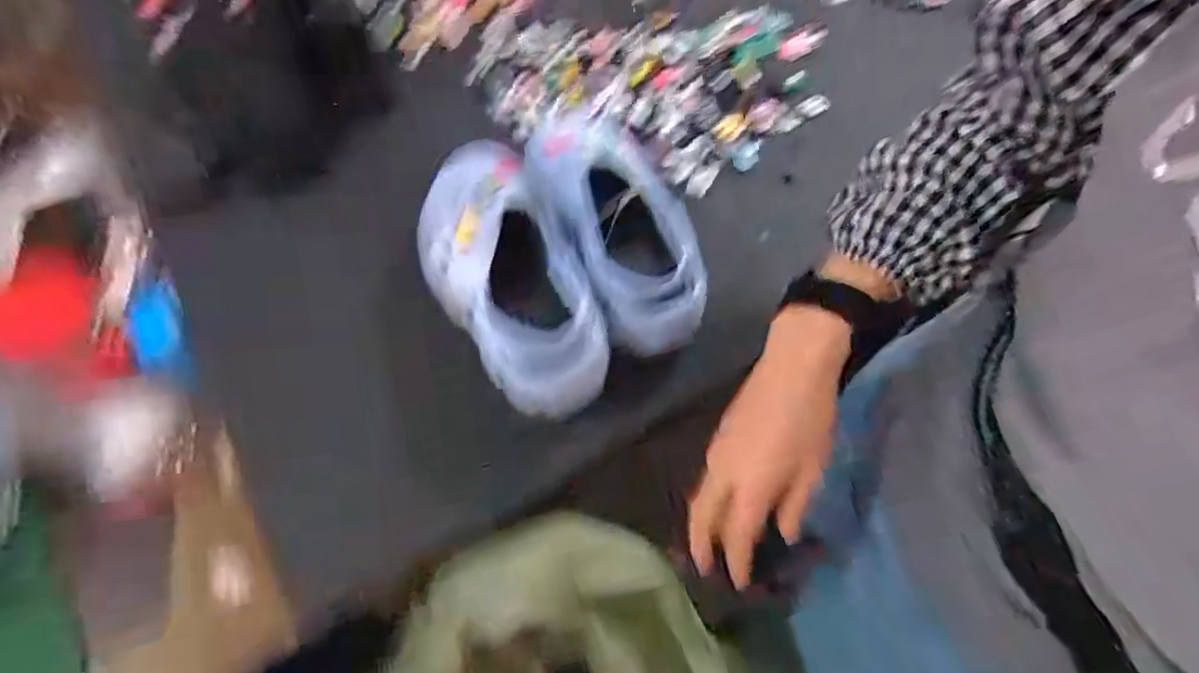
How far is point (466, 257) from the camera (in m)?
0.479
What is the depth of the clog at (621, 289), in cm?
57.5
